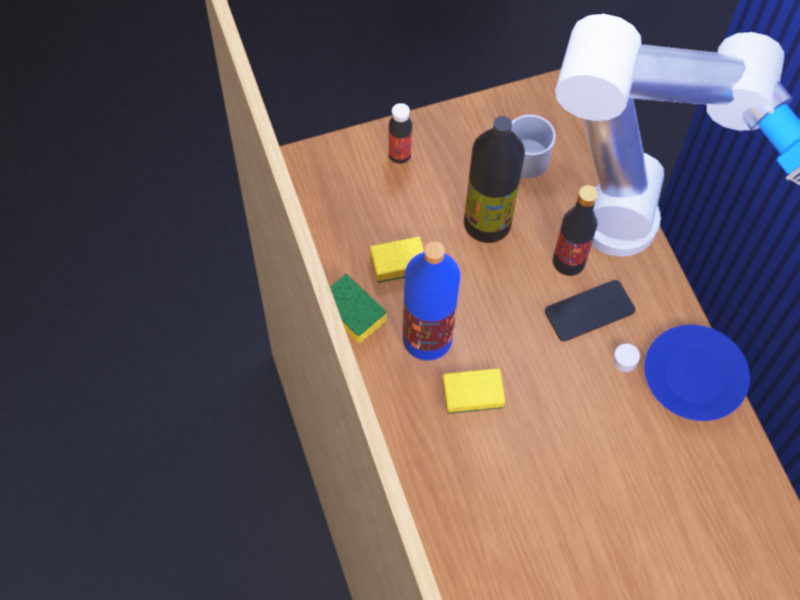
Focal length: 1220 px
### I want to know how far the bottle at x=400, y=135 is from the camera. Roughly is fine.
221 centimetres

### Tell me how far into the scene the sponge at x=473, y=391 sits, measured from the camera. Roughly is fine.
206 centimetres

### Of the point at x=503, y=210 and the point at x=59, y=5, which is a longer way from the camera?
The point at x=59, y=5

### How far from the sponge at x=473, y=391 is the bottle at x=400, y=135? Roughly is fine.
49 centimetres

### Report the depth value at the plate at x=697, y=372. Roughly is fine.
210 centimetres

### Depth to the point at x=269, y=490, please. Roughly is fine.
296 centimetres

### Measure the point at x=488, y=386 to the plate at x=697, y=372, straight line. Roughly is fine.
37 centimetres

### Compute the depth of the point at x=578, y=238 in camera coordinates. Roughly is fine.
207 centimetres

